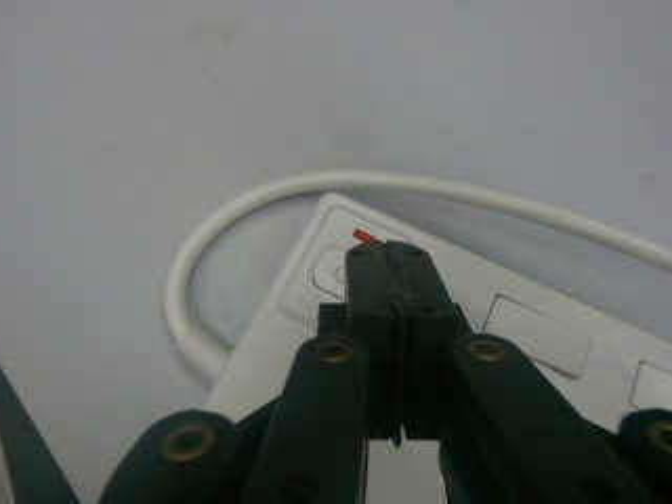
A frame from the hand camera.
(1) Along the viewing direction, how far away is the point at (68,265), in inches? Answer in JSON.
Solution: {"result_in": 6.5}
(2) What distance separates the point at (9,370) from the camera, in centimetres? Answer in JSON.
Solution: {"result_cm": 15.2}
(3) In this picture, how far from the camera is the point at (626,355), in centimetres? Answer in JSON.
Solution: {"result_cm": 12.9}
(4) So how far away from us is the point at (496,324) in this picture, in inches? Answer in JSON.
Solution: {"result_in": 5.2}
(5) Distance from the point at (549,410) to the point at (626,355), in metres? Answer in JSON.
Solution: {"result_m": 0.090}
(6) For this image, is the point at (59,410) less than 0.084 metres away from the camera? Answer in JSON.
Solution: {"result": false}
